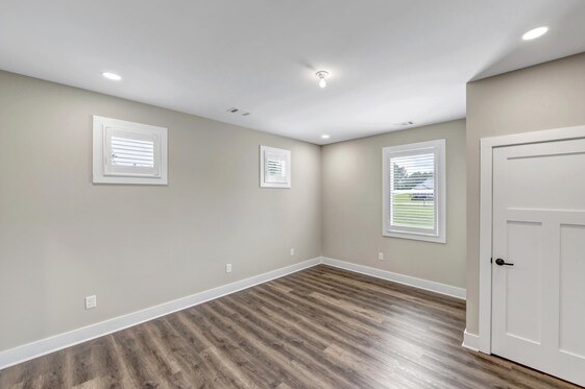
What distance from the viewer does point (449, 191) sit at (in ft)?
12.0

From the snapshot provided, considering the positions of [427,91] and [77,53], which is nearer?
[77,53]

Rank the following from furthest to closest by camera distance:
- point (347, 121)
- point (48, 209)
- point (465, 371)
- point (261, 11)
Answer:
point (347, 121) → point (48, 209) → point (465, 371) → point (261, 11)

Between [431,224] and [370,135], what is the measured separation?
1953mm

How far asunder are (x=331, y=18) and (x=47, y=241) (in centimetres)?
328

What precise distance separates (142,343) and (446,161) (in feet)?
15.1

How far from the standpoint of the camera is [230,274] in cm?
399

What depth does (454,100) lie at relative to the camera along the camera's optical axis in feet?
9.36

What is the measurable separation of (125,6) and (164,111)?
1.90 meters

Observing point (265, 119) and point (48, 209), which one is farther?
point (265, 119)

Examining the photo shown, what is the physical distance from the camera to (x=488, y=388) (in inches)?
70.0

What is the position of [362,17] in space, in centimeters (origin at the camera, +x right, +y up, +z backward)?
(46, 115, -159)

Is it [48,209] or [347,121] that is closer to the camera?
[48,209]

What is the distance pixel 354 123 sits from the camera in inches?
152

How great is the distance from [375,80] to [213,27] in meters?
1.55

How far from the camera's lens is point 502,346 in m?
2.12

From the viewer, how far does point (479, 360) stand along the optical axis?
2.11m

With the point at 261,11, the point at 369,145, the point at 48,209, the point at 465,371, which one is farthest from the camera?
the point at 369,145

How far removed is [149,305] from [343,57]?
11.7ft

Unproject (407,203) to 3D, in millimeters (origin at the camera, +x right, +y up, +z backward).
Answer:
(2038, -171, -4152)

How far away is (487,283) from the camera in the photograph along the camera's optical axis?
2206 millimetres

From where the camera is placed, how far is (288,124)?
159 inches

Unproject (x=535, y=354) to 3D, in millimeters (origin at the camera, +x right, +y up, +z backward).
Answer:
(2132, -1396, -1952)
